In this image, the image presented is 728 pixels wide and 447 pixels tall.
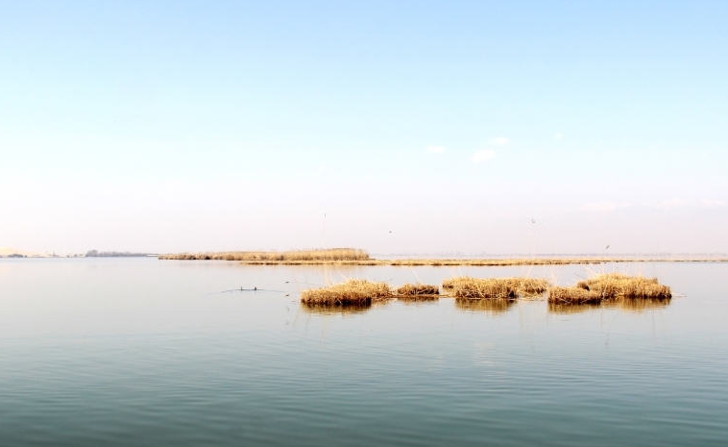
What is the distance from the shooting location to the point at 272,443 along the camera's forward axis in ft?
25.7

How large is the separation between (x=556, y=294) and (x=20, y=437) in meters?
23.1

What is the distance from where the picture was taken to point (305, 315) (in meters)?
23.1

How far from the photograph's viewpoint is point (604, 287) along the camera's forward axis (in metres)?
29.8

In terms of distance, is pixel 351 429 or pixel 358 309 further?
pixel 358 309

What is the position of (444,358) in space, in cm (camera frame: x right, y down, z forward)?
(175, 294, 1401)

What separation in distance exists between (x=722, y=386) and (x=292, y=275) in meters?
41.8

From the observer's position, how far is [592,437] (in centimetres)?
799

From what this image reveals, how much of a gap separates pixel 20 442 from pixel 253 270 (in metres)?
54.1

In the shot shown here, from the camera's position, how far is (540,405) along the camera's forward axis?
9.72 meters

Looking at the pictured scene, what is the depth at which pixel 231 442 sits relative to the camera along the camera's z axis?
25.9 ft

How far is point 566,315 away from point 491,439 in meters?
15.7

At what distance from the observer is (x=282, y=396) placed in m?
10.4

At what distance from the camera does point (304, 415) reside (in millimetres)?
9168

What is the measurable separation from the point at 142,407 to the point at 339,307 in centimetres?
1702

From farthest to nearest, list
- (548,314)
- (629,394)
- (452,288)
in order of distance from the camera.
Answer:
(452,288)
(548,314)
(629,394)

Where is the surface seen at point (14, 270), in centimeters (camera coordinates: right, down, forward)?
(-3611, 493, 6668)

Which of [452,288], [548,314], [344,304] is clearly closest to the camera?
[548,314]

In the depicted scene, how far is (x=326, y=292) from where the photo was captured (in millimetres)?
27277

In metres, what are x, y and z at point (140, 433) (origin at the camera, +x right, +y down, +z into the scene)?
(-2.91, 2.73, 8.36)

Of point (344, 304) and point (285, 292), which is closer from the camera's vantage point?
point (344, 304)

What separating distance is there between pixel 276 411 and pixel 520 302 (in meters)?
20.5

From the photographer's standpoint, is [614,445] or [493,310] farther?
[493,310]
